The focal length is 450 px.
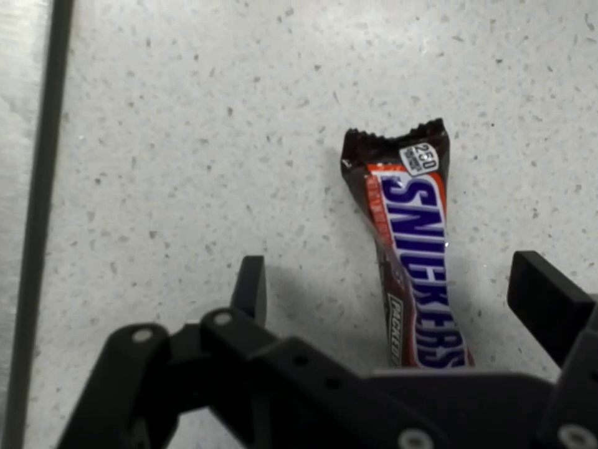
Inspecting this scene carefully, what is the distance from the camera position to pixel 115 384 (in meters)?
0.090

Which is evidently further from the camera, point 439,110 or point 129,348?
point 439,110

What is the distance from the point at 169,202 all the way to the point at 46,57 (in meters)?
0.064

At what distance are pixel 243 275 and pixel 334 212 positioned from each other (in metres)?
0.051

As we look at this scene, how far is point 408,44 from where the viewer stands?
0.554 ft

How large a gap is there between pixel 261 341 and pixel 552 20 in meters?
0.164

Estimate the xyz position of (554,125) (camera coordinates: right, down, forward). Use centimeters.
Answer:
(10.1, -3.9, 17.9)

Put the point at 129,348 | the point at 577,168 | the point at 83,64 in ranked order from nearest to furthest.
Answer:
1. the point at 129,348
2. the point at 83,64
3. the point at 577,168

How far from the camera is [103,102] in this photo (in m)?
0.162

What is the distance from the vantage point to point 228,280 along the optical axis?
0.580 feet

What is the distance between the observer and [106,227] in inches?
6.66

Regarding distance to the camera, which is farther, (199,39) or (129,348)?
(199,39)

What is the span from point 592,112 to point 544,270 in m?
0.083

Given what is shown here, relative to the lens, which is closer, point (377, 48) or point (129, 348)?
point (129, 348)

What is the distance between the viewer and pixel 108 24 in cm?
15.8

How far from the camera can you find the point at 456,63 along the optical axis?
17.2 cm

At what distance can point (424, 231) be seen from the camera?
14.7 centimetres

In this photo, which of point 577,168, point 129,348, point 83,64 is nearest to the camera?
point 129,348

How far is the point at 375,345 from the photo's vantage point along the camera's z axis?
18.7 centimetres

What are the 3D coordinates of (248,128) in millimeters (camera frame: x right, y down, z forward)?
(-19, -36, 168)

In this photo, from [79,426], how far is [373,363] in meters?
0.130

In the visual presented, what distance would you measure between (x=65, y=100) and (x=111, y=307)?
0.253 feet

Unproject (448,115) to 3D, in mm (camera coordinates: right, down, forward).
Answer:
(58, -42, 175)
